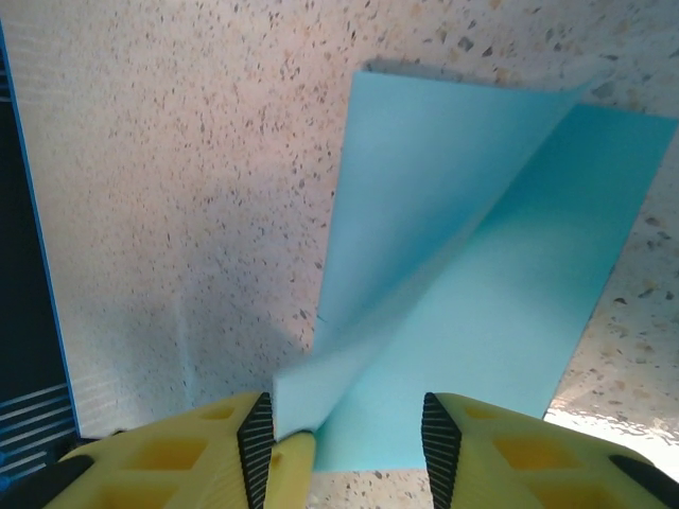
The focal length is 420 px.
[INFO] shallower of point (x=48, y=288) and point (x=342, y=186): Point (x=342, y=186)
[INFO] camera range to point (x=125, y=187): 317 mm
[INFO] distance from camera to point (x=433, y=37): 125 mm
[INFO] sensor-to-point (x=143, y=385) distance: 360 mm
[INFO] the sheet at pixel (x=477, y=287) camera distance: 127 mm
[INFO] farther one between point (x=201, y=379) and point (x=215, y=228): Point (x=201, y=379)
